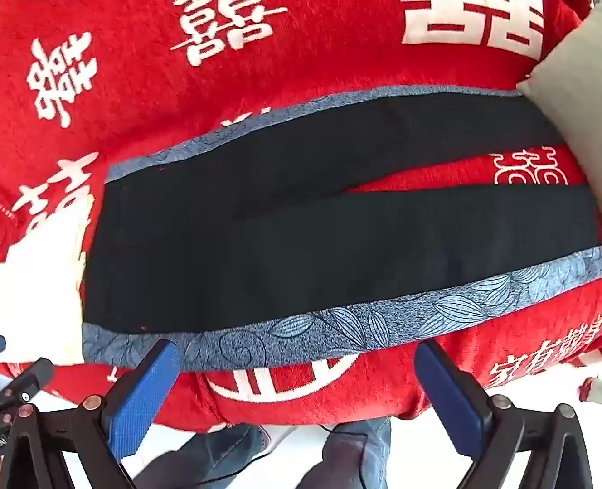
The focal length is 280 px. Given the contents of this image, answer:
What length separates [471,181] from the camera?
29.4 cm

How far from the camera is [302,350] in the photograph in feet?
0.864

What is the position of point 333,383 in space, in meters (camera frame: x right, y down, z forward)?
(0.035, 0.149, 0.271)

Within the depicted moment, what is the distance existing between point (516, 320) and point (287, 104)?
1.456ft

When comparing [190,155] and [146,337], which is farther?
[190,155]

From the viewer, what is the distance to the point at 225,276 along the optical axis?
296mm

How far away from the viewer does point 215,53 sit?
0.328 m

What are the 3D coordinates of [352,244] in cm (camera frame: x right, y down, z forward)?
(5.2, 0.0, 28.1)

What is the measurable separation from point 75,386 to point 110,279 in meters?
0.230

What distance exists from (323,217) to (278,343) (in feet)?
0.459

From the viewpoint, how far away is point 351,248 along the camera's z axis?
0.280 meters

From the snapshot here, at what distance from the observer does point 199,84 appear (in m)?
0.374

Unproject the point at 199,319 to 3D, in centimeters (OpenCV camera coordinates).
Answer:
(-11.3, 8.2, 28.7)

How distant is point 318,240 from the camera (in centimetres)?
28.8

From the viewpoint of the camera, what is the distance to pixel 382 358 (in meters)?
0.260

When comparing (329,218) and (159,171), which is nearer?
(329,218)

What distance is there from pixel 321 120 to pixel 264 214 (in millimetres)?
164

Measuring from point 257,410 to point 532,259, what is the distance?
0.378m

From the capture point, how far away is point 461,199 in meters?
0.277

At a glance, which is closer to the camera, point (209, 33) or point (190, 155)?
point (209, 33)

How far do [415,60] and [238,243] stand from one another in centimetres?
40.3
